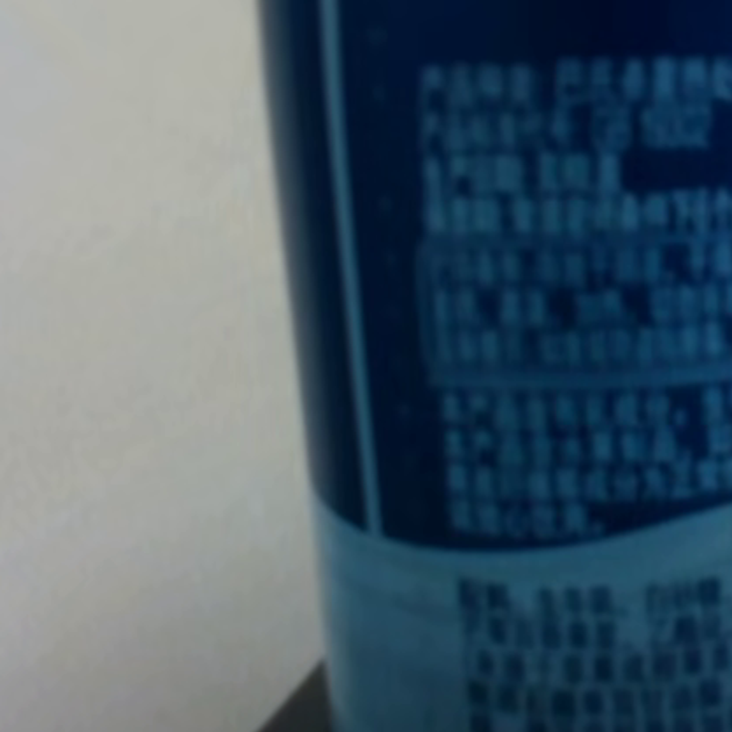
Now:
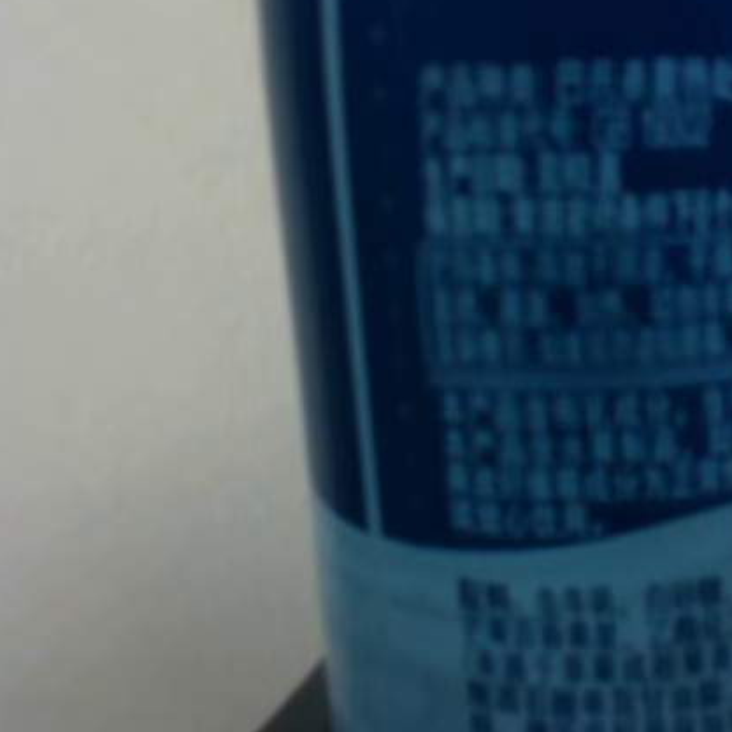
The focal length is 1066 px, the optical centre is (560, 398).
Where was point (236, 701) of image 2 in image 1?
[235, 701]
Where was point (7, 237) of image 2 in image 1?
[11, 239]
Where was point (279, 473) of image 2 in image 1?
[280, 474]
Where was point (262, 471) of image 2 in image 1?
[262, 472]
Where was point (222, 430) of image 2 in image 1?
[223, 432]
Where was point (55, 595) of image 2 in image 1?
[56, 595]
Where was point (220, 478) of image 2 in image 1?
[221, 479]
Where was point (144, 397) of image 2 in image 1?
[146, 398]
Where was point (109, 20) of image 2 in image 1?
[114, 23]
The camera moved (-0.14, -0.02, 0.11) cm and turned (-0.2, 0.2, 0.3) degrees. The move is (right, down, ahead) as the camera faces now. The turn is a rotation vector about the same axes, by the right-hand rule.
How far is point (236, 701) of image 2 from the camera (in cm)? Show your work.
Match in image 1: (235, 701)
Lens distortion: small
Corrected for the turn = (235, 701) rotated by (0.2, -0.2, -0.3) degrees = (233, 699)
Shift in x = 233 - 236 = -3 px, too small to triangulate
Depth ≈ 27.2 cm
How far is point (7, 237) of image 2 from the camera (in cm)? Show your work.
Match in image 1: (11, 239)
Lens distortion: too large to triangulate
Depth ≈ 31.4 cm
